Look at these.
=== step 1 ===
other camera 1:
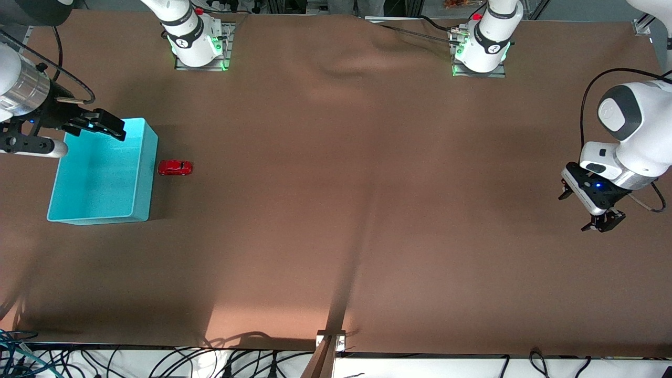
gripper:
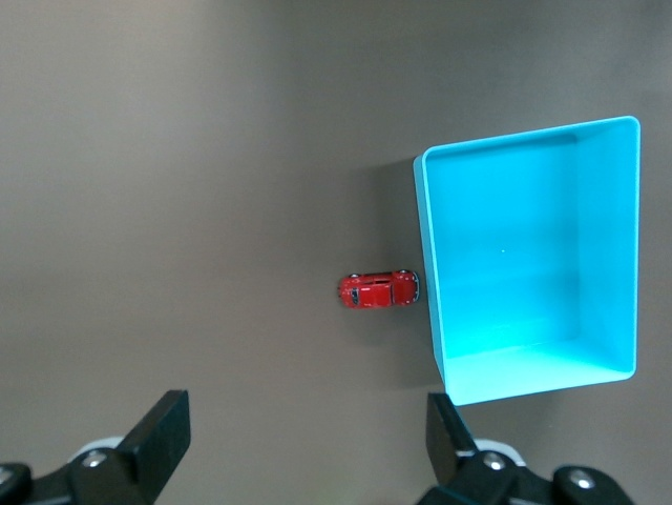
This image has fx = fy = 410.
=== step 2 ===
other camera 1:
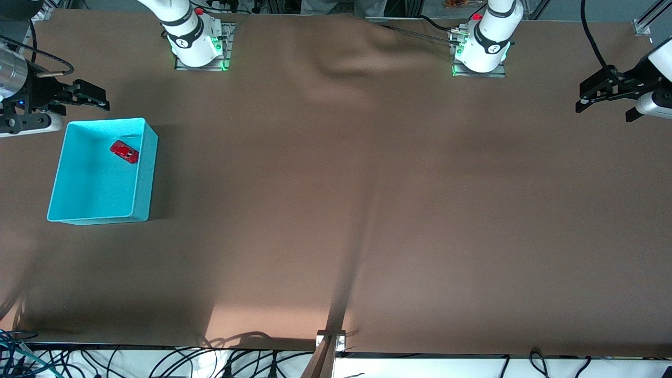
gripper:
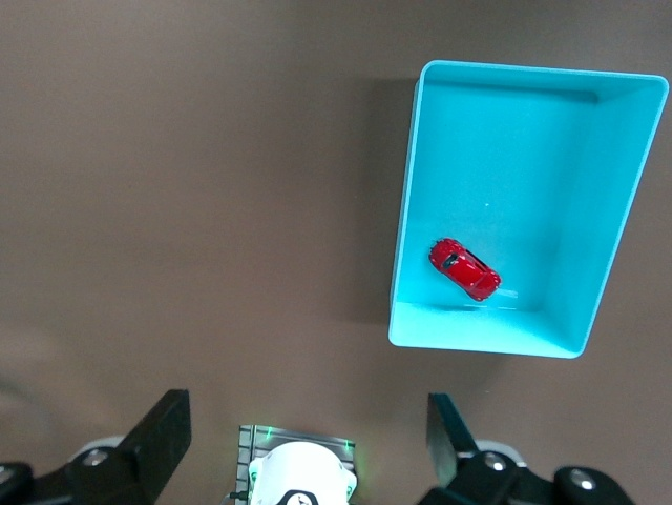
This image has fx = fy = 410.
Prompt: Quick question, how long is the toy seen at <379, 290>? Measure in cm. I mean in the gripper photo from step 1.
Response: 10.9 cm

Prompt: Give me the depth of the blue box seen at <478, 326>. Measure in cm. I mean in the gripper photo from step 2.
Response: 53.1 cm

